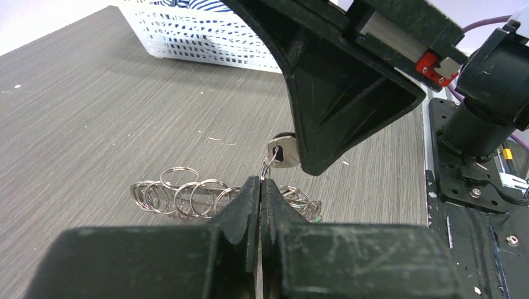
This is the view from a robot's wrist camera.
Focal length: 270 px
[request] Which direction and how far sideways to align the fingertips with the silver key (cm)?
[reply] 1.3 centimetres right.
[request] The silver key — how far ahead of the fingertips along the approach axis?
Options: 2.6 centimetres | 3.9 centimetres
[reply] 2.6 centimetres
